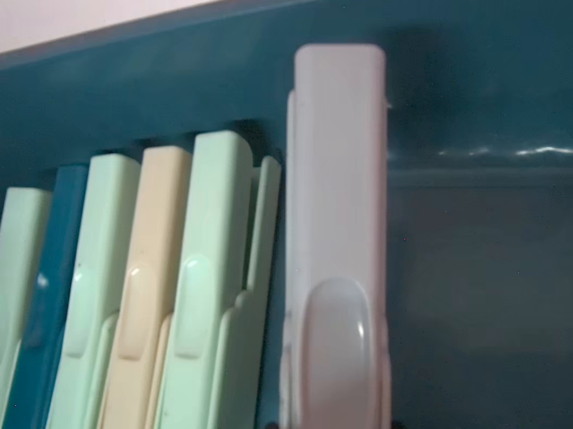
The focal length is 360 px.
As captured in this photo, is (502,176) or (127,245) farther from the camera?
(127,245)

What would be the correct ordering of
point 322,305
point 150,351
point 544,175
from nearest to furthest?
1. point 322,305
2. point 544,175
3. point 150,351

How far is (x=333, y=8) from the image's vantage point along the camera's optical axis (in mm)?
104

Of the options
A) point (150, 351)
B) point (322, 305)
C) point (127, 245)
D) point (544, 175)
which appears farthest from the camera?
point (127, 245)

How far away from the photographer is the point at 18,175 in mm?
210

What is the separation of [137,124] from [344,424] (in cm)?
14.9

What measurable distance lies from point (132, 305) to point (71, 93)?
3.34 inches

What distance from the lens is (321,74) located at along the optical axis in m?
0.088

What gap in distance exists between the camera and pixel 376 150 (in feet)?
0.287

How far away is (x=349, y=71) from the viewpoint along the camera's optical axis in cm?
8.8

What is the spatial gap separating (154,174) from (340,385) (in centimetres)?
11.9

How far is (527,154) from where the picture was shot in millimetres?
131

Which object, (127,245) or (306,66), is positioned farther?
(127,245)

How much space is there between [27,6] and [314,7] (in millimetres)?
343

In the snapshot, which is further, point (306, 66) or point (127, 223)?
point (127, 223)

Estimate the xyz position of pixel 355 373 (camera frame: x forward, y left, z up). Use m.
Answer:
(0.084, -0.017, -0.036)

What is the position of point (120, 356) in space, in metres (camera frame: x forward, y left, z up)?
(0.155, 0.066, -0.054)

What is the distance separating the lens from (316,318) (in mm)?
85

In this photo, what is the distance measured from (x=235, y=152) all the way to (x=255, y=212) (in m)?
0.024

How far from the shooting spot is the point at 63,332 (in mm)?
172

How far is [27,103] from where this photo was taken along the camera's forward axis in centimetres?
17.5

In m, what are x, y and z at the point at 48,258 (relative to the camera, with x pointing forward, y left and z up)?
(0.184, 0.108, -0.020)

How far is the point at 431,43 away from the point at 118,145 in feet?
0.504
